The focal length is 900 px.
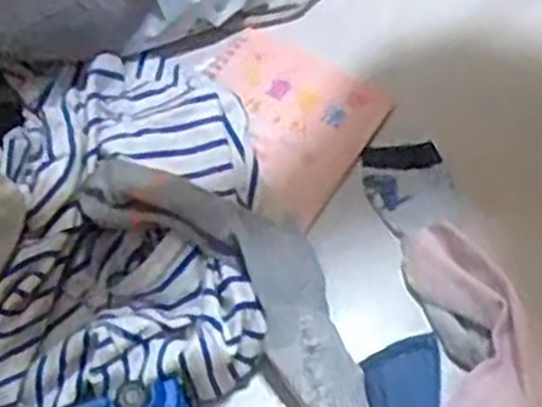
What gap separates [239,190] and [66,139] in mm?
123

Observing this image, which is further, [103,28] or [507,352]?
[103,28]

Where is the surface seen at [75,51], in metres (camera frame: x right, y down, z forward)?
(-0.147, -0.113, 0.670)

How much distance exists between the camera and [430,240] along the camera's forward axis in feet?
1.958

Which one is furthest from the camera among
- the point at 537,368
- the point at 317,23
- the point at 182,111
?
the point at 317,23

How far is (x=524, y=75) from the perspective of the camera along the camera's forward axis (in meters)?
0.734

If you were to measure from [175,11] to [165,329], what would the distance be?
251 mm

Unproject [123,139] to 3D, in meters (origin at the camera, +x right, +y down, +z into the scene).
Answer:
(-0.101, -0.044, 0.619)

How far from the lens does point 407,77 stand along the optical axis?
0.688 m

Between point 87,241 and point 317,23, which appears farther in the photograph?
point 317,23

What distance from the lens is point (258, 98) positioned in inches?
26.21

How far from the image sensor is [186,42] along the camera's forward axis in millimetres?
691

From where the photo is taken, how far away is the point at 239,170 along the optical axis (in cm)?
62.8

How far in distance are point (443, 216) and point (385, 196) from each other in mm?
44

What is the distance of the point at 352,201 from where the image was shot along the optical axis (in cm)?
66.1

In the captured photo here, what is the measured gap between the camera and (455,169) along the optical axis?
66.4 centimetres

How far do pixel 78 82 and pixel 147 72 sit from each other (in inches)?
2.10

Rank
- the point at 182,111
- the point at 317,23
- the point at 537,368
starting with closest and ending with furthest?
the point at 537,368 → the point at 182,111 → the point at 317,23

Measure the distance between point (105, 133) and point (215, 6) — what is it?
0.459ft

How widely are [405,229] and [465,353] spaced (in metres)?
0.092

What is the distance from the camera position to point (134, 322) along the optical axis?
1.763ft

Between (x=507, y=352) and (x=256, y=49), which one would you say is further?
(x=256, y=49)

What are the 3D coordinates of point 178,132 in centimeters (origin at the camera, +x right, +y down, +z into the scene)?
(-6.5, -5.0, 63.2)
